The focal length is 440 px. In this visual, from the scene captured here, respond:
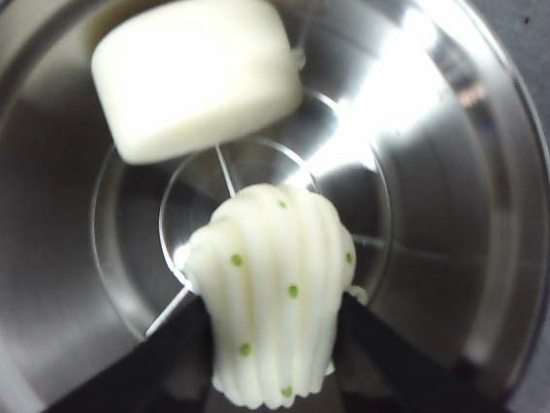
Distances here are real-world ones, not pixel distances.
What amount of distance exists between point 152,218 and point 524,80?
0.718 feet

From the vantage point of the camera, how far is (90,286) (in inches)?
6.02

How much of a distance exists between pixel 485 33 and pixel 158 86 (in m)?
0.08

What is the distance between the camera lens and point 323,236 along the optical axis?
103 millimetres

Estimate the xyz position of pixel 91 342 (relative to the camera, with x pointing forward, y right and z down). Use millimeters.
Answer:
(143, -59, 44)

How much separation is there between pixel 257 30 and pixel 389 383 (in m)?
0.10

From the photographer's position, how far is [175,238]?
0.17 m

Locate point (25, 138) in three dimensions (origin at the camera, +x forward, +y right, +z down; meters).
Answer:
(0.128, -0.073, -0.020)

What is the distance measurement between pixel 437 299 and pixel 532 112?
59 millimetres

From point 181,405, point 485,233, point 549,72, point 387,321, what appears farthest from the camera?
point 549,72

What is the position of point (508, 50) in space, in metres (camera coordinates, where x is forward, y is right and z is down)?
(0.250, 0.133, -0.089)

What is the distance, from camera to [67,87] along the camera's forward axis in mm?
130

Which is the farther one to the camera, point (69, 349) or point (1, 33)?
point (69, 349)

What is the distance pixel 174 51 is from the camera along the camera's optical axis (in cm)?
12.0

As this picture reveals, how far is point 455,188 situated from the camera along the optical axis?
12.8 cm

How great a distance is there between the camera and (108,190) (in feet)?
0.53

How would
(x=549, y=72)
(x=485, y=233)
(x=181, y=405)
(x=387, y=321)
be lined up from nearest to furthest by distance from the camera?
(x=181, y=405), (x=485, y=233), (x=387, y=321), (x=549, y=72)

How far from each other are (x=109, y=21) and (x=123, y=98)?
21mm

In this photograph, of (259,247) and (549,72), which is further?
(549,72)

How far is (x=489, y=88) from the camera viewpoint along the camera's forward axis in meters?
0.11

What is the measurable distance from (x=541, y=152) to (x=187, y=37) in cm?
9.4

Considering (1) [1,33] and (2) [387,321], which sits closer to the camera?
(1) [1,33]

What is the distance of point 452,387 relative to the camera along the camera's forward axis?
2.91 inches
